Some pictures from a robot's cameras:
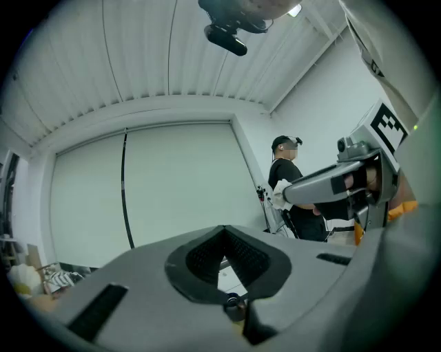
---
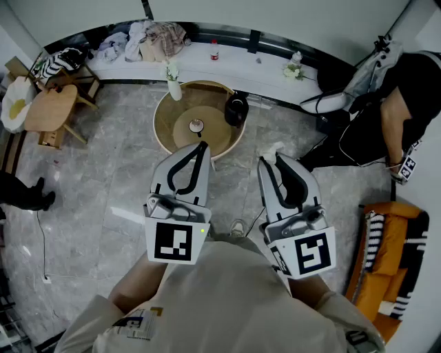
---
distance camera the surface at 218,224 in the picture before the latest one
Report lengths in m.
1.18
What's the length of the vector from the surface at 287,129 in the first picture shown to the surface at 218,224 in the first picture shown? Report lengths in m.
2.29
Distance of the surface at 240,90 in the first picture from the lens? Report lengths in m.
1.62
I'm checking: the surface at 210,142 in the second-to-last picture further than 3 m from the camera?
Nope.
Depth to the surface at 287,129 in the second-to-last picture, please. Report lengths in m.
1.94
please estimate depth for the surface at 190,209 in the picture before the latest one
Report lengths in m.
1.16
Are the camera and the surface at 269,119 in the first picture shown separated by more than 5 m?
Nope.
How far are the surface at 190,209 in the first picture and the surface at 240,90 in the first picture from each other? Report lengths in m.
2.17
